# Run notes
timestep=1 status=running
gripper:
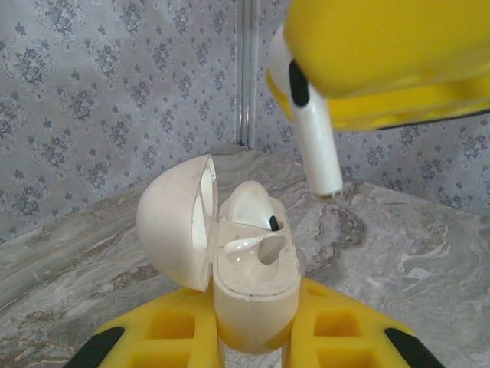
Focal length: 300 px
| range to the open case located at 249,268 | 2.7 inches |
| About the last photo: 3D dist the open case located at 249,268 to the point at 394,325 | 1.3 inches |
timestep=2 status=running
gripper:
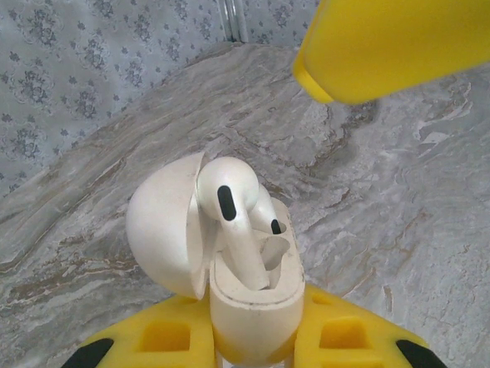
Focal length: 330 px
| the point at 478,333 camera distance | 9.6 inches |
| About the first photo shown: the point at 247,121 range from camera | 33.4 inches |
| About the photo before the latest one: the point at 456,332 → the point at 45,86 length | 24.6 inches |
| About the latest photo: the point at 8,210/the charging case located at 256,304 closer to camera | the charging case located at 256,304 |
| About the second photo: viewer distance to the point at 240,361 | 2.8 inches |
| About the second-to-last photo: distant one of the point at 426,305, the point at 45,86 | the point at 45,86 |
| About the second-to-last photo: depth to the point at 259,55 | 30.1 inches |
